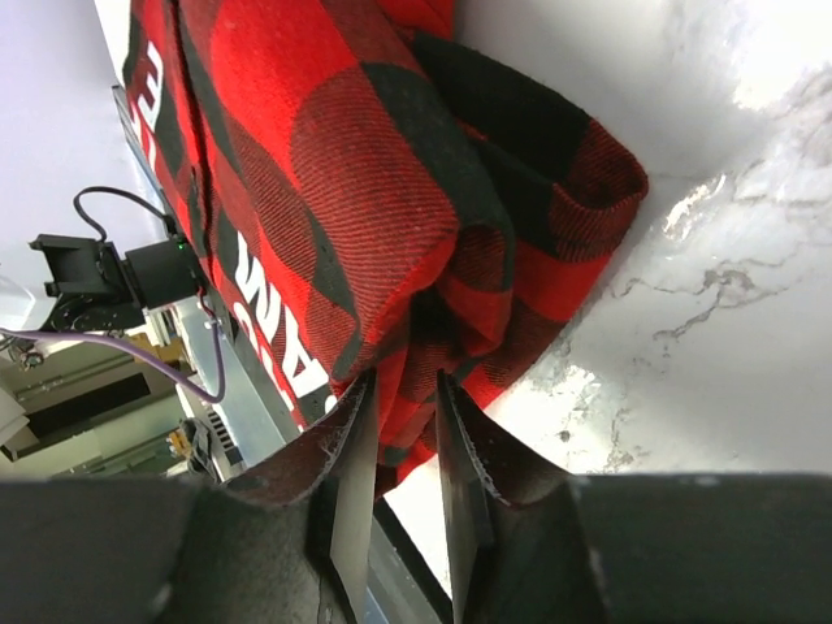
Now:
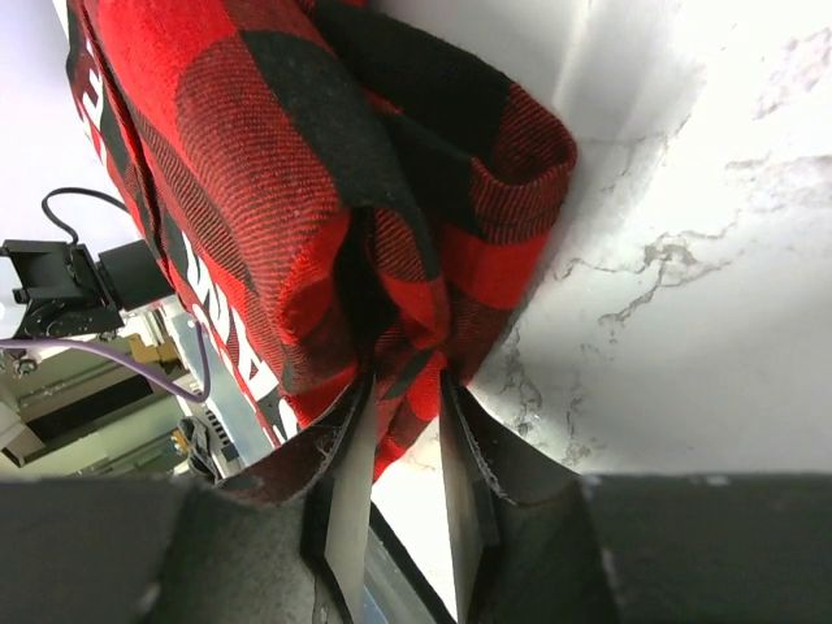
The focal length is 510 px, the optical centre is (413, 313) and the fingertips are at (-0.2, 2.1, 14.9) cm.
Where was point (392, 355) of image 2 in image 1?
[443, 360]
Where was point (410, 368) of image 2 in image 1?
[457, 373]
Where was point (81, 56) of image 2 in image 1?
[140, 61]
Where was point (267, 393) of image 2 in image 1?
[312, 390]
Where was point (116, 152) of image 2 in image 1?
[169, 154]
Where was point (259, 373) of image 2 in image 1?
[306, 371]
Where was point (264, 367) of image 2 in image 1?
[315, 365]
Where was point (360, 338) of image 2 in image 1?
[414, 343]
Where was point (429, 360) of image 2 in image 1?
[475, 367]
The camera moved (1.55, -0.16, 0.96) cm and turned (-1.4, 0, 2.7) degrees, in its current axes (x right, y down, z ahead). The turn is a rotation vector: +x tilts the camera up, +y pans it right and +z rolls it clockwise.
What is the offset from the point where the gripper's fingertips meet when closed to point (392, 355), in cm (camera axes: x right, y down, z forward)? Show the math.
Match in image 1: (443, 360)
Lens distortion: small
Without the rotation = (443, 360) rotated by (1.4, 0, -2.7) degrees = (445, 346)
Disparity in x = 445 − 392 = 53 px
Pixels from centre = 445 − 413 = 32 px
Depth = (focal length × move right − pixels from centre × move ahead) ÷ disparity = (510 × 1.55 − 32 × 0.96) ÷ 53 = (790.5 − 30.72) ÷ 53 = 759.78 ÷ 53 = 14.3 cm
Right of the camera = (x − centre x) × depth ÷ focal length = (392 − 413) × 14.3 ÷ 510 = -0.6 cm
Down from the camera = (y − centre y) × depth ÷ focal length = (355 − 313) × 14.3 ÷ 510 = 1.2 cm
From the fingertips = (right, down, depth) − fingertips = (-0.6, 1.2, 14.3) − (-0.2, 2.1, 14.9) = (-0.4, -0.9, -0.6) cm
Between the fingers? maybe
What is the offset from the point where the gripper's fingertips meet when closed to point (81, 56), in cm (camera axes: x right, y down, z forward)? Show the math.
Match in image 1: (140, 61)
Lens distortion: small
Without the rotation = (140, 61) rotated by (1.4, 0, -2.7) degrees = (125, 59)
Disparity in x = 125 − 81 = 44 px
Pixels from centre = 125 − 413 = -288 px
Depth = (focal length × move right − pixels from centre × move ahead) ÷ disparity = (510 × 1.55 − (-288) × 0.96) ÷ 44 = (790.5 − (-276.48)) ÷ 44 = 1066.98 ÷ 44 = 24.2 cm
Right of the camera ≈ -16.0 cm
Down from the camera ≈ -12.3 cm
From the fingertips = (right, down, depth) − fingertips = (-16.0, -12.3, 24.2) − (-0.2, 2.1, 14.9) = (-15.8, -14.4, 9.3) cm
Between the fingers? no
